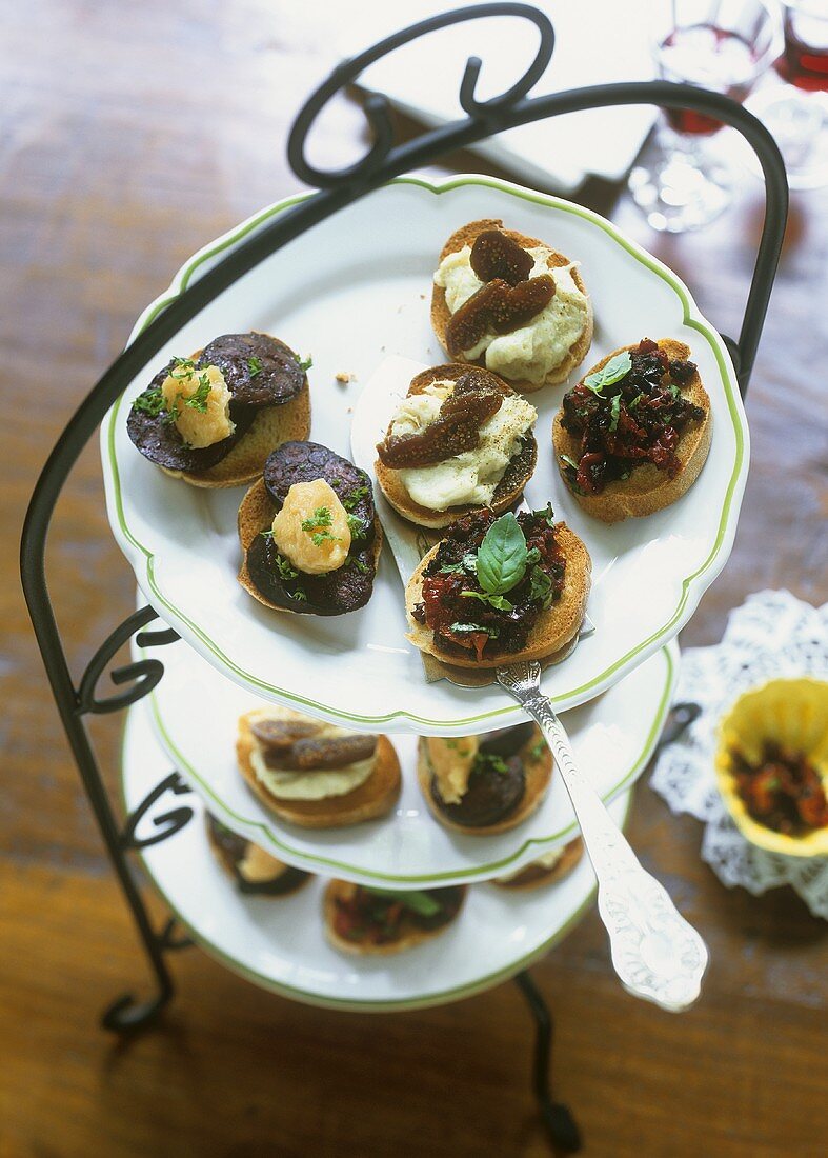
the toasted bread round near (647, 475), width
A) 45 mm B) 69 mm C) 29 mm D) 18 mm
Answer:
B
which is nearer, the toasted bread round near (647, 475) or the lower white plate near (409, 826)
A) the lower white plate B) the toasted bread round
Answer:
B
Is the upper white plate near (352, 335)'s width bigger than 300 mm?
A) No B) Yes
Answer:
A
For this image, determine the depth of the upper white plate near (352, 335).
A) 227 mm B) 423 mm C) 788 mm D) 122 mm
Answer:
C
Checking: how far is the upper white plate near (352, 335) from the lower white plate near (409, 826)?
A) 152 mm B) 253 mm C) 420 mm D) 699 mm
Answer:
B
